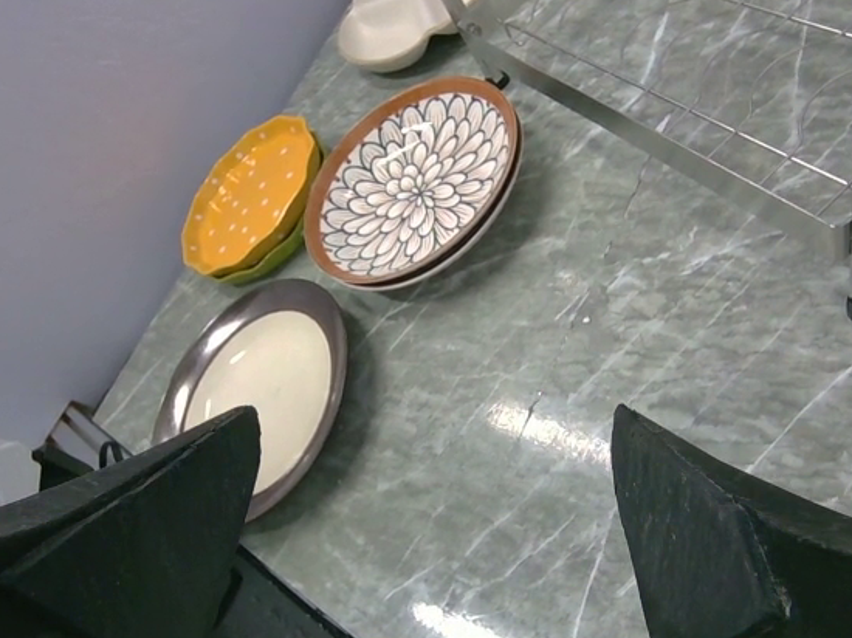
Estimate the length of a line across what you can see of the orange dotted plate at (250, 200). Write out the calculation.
Real span ≈ 19.0 cm
Edges: (203, 273), (304, 121)
Span in the image = √((304 - 203)² + (273 - 121)²) = 182 px
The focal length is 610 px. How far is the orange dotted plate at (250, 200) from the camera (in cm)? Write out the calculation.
Distance = focal length × real span / span in the image = 610 × 19.0 / 182 = 63.7 cm
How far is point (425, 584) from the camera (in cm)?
38.8
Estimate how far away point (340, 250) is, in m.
0.527
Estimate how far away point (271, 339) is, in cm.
55.1
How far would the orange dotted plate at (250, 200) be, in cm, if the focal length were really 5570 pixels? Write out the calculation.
Distance = focal length × real span / span in the image = 5570 × 19.0 / 182 = 581.5 cm
